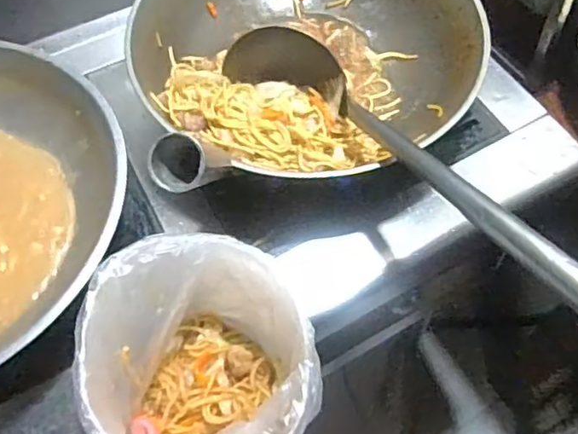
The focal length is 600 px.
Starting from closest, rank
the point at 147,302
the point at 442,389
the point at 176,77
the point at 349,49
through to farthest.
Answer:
the point at 147,302
the point at 176,77
the point at 349,49
the point at 442,389

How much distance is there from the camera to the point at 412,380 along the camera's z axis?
128.9 cm

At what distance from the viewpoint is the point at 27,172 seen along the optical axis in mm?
560

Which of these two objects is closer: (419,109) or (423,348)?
(419,109)

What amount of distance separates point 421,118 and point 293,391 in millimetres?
309

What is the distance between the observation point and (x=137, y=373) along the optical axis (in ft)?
1.42

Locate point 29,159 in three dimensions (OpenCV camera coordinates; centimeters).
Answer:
(-24.5, -5.6, 56.8)

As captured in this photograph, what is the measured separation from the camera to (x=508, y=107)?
2.034 ft

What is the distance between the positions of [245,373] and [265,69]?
0.27 meters

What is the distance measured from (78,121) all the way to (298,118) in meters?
0.21

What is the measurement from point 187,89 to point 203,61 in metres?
0.08

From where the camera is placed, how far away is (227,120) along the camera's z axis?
0.52 m

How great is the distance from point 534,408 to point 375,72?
0.91 metres

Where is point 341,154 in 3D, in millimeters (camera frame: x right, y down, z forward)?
(46, -56, 517)

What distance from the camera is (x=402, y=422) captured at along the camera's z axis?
125.8 centimetres

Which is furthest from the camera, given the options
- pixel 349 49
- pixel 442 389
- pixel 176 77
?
pixel 442 389

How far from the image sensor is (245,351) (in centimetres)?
46.9

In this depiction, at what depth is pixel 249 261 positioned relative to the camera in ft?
1.36

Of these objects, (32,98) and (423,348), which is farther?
(423,348)

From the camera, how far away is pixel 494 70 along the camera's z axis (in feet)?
2.12

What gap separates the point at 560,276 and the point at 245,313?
226 mm

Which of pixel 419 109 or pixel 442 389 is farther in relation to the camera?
pixel 442 389

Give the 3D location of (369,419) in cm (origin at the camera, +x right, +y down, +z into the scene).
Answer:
(16.6, 40.8, 125.2)
